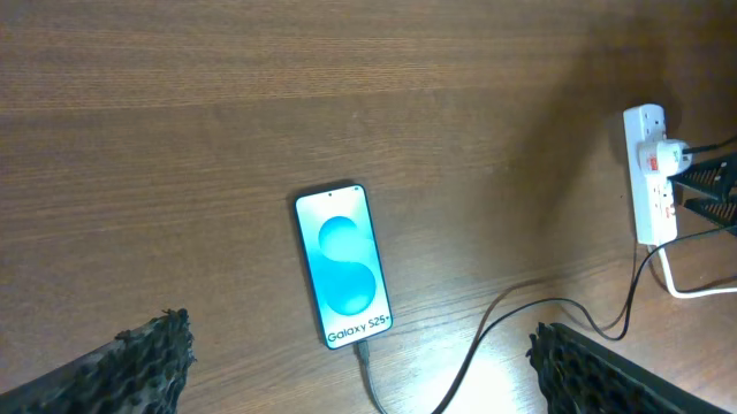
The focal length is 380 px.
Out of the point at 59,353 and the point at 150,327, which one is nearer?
the point at 150,327

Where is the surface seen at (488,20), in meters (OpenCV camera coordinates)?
(0.152, -0.239, 0.472)

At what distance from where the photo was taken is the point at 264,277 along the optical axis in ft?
1.18

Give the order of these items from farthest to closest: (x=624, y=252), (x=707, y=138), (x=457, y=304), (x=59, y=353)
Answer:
(x=707, y=138)
(x=624, y=252)
(x=457, y=304)
(x=59, y=353)

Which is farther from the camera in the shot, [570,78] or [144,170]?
[570,78]

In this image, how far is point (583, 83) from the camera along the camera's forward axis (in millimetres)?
530

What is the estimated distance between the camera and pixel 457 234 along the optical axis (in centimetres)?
44.3

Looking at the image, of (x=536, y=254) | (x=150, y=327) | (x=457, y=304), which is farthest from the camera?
(x=536, y=254)

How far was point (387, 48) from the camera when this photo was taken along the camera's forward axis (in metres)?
0.42

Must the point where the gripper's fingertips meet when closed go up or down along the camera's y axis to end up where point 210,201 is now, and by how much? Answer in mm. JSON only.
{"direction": "up", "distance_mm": 39}

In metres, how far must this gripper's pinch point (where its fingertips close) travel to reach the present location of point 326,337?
0.29

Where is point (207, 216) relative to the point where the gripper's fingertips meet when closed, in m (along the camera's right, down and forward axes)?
(-0.148, -0.025, 0.249)

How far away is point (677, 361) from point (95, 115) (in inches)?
33.34

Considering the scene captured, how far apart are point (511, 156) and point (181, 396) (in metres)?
0.45

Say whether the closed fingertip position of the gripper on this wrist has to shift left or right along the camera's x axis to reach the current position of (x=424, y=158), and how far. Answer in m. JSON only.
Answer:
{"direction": "right", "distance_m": 0.065}

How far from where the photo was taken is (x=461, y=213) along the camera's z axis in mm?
446

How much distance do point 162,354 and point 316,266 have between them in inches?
11.29

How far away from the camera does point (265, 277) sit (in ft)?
1.19

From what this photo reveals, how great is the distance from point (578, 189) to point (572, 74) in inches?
6.42

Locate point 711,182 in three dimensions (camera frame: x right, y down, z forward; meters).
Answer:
(0.456, -0.034, 0.493)

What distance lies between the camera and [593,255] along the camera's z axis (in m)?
0.53

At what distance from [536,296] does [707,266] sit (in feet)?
1.27

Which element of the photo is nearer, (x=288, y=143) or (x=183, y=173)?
(x=183, y=173)

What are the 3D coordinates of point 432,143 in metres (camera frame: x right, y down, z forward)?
(0.074, -0.075, 0.435)

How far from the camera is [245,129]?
35.9 centimetres

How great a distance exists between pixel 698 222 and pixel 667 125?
17.4 cm

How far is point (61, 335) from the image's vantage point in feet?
0.99
